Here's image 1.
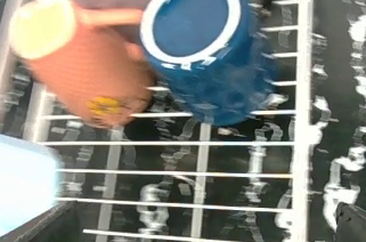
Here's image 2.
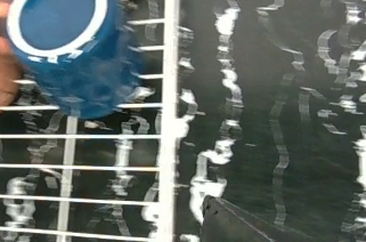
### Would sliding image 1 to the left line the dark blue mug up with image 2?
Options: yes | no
yes

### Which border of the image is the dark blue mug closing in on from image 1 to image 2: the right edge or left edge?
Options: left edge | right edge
left edge

